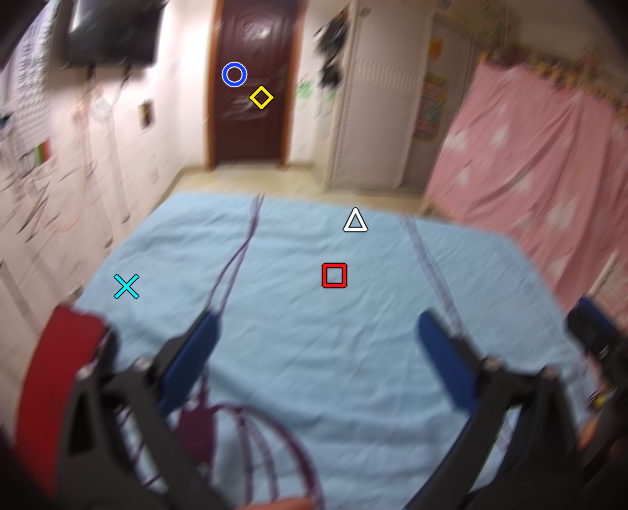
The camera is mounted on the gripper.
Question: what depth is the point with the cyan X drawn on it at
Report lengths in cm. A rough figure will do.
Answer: About 16 cm.

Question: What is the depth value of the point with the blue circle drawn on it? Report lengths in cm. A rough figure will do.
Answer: About 184 cm.

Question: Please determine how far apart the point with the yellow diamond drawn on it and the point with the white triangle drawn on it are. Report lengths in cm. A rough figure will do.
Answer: About 240 cm.

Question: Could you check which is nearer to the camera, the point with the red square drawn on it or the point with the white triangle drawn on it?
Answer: The point with the red square drawn on it.

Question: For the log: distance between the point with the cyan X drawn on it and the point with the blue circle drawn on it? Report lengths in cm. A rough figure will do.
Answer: About 252 cm.

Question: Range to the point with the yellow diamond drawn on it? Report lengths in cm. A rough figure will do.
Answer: About 207 cm.

